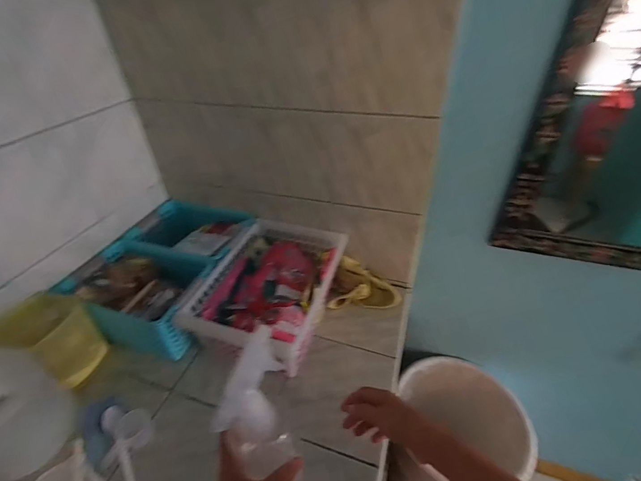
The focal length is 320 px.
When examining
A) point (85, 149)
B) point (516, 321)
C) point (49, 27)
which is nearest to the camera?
point (49, 27)

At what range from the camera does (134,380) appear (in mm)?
594

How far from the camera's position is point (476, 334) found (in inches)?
63.72

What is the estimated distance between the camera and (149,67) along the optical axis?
0.65 m

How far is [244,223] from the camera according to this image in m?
0.81

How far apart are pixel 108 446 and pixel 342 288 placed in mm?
516

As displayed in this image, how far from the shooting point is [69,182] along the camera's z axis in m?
0.65

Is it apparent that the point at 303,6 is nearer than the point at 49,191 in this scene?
Yes

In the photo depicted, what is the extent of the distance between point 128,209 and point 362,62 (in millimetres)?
628

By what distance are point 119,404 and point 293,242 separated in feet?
1.53

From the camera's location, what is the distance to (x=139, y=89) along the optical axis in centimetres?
69.5

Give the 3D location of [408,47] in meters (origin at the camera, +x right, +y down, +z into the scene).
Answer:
(0.139, -0.305, 0.505)

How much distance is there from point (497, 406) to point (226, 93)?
1.00 m

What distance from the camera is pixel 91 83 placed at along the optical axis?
659 mm

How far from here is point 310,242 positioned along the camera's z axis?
2.567 ft

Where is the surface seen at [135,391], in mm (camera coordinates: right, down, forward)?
(-336, 275, 580)

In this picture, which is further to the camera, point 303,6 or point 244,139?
point 244,139

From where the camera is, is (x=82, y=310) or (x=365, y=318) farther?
(x=365, y=318)

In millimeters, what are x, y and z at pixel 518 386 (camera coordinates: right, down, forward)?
(934, 689, 1505)

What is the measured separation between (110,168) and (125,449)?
56.7cm

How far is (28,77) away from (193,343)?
57.5 centimetres

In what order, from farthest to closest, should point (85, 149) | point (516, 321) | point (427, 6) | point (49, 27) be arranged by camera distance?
point (516, 321)
point (85, 149)
point (49, 27)
point (427, 6)

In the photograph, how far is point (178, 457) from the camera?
0.54 metres
